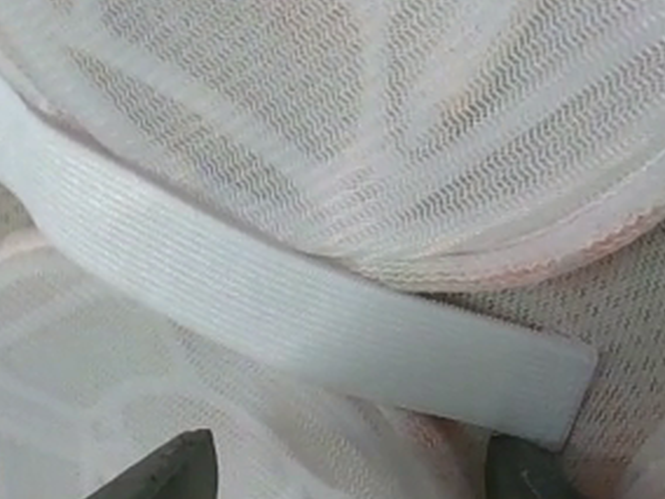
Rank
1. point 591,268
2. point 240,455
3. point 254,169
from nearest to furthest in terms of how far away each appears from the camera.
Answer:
point 591,268
point 254,169
point 240,455

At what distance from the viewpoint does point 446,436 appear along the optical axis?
15.3 centimetres

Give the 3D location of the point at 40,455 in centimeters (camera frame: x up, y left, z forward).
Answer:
(-5.3, 7.4, 23.4)

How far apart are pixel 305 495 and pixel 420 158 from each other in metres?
0.085

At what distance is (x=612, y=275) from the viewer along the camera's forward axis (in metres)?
0.126

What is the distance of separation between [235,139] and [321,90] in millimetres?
18

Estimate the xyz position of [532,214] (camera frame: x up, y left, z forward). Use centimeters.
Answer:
(0.5, -2.7, 12.5)

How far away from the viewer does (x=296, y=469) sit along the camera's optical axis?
18.6 centimetres

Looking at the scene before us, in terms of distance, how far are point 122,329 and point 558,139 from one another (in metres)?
0.117

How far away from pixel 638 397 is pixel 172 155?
0.281ft

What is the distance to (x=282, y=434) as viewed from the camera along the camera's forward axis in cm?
18.5

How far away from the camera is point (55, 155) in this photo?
17.3cm

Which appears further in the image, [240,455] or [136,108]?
[240,455]

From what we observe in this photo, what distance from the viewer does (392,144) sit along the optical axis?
13.7cm

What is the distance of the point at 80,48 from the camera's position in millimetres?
164

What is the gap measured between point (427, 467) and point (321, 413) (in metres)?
0.023

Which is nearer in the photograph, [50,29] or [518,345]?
[518,345]

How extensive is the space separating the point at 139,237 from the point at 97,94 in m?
0.026

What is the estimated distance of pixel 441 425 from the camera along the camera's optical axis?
6.01 inches

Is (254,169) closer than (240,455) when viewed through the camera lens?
Yes

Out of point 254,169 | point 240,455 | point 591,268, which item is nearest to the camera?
point 591,268

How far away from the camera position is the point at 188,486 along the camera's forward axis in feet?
0.422

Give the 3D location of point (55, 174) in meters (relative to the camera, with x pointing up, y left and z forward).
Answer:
(0.013, 0.051, 0.175)
